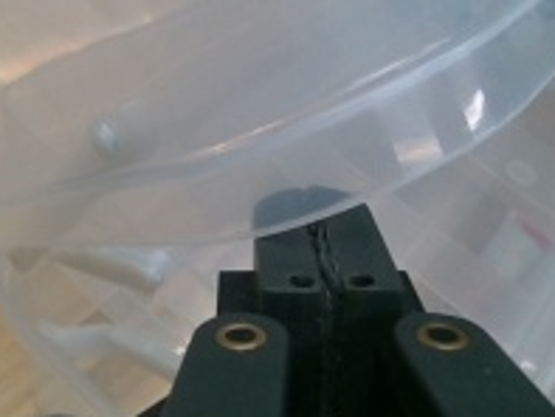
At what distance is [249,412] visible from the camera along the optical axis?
0.061 meters

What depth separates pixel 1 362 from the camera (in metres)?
0.281

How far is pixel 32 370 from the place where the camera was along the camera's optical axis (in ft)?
0.926

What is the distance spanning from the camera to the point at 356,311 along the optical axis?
8.1 centimetres

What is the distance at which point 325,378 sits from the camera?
8.4cm

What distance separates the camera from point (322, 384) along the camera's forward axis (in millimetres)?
84

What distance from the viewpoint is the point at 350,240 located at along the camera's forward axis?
0.094 metres

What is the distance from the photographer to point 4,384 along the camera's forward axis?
0.903ft

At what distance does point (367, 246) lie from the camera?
92 mm

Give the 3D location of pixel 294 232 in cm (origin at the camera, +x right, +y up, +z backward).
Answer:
(0.3, -0.4, -9.9)

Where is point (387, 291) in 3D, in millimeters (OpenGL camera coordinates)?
(14, -11, -81)

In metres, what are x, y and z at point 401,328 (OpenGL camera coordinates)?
(0.015, -0.015, -0.075)

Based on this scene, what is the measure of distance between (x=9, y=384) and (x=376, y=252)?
0.243m

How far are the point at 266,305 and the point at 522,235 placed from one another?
0.369 m

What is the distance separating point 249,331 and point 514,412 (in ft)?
0.101
